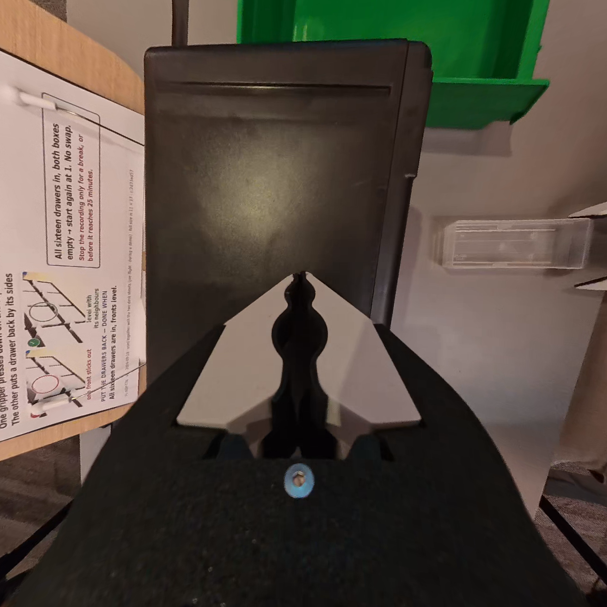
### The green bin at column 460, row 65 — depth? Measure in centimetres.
Roughly 30.6 centimetres.

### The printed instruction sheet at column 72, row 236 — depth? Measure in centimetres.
Roughly 21.2 centimetres.

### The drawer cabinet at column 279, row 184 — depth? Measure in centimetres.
Roughly 14.7 centimetres.

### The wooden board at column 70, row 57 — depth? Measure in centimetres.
Roughly 19.4 centimetres.

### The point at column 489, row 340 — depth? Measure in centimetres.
Roughly 35.0 centimetres.

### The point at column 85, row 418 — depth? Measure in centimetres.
Roughly 24.7 centimetres.

